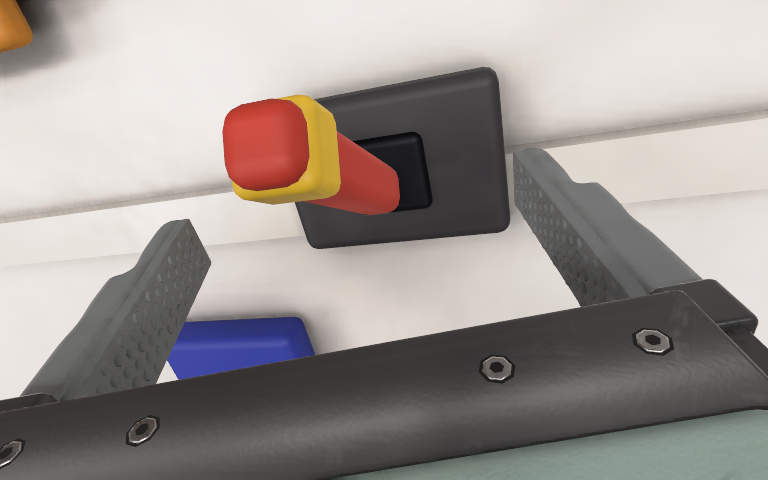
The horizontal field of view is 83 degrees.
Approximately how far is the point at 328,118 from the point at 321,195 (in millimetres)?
25

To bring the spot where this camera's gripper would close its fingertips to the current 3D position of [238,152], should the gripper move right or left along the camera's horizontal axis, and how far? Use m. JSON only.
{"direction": "left", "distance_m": 0.031}

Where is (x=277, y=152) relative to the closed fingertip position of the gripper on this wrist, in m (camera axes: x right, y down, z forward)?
(-0.019, -0.014, -0.032)

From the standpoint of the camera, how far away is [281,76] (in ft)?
0.905

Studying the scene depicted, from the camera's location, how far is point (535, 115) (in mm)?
258

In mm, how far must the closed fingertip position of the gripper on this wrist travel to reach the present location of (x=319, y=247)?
159

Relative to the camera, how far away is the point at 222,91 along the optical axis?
11.34 inches

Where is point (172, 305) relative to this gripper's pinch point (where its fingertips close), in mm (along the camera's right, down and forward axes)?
(-52, 30, -23)

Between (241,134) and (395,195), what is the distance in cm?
11.4

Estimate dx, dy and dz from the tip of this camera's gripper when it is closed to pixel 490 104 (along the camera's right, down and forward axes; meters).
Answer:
(0.068, -0.063, 0.085)

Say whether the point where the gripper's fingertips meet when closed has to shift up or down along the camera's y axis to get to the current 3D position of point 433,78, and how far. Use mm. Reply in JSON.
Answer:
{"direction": "up", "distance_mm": 80}

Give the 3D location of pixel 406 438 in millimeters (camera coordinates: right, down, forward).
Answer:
(3, 24, 53)

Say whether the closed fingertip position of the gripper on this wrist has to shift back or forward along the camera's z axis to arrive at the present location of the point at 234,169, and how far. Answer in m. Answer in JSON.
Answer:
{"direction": "back", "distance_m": 0.028}

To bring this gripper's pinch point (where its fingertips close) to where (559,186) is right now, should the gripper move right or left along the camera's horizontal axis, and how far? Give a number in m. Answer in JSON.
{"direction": "right", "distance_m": 0.058}

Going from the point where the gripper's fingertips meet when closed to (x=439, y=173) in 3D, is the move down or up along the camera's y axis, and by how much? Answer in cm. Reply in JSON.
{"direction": "up", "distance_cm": 2.9}

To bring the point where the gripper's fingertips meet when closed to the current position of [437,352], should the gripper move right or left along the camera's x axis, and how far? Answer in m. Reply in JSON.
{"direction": "right", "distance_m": 0.018}

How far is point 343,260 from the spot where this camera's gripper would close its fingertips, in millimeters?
188

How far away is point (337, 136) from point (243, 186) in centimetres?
4.0

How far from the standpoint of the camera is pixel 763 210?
0.854 ft

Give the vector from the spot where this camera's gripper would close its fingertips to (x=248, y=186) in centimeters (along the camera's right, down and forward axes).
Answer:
(-2.9, -0.5, -2.5)
